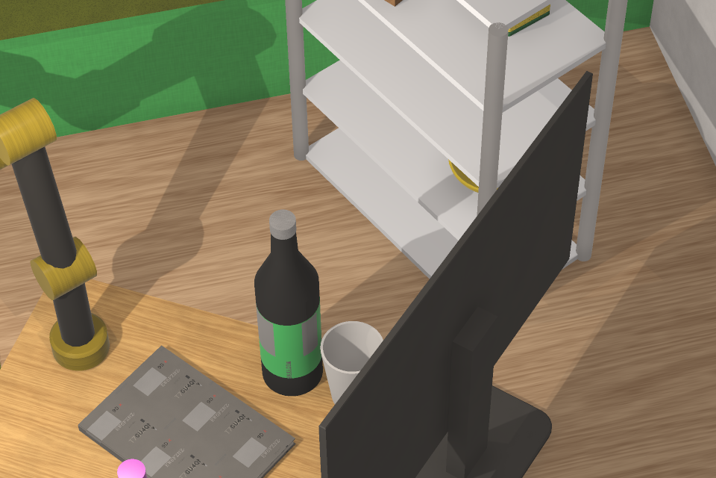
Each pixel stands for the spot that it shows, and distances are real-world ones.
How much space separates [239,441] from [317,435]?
96mm

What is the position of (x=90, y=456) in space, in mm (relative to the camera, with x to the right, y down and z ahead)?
(-323, 263, 2282)

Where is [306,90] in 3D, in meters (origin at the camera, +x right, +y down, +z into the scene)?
(-0.067, -0.193, 2.459)

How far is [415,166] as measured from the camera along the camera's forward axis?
93.60 inches

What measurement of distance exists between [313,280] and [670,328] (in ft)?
1.614

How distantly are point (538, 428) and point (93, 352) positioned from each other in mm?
555

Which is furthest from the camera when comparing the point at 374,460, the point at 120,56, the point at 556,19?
the point at 120,56

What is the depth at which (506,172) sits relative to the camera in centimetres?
219.8

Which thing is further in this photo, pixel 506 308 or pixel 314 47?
pixel 314 47

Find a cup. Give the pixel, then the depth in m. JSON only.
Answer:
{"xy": [347, 353], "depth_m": 2.312}

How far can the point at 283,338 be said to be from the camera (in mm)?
2236

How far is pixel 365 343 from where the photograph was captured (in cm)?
229.4

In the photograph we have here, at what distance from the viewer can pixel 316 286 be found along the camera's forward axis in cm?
220.2

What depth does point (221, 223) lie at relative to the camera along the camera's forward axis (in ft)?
8.212

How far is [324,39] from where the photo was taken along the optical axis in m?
2.333

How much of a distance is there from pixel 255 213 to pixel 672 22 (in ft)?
2.099

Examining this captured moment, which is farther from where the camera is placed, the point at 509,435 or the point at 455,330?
the point at 509,435

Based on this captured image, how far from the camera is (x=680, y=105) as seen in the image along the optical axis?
2.624 m
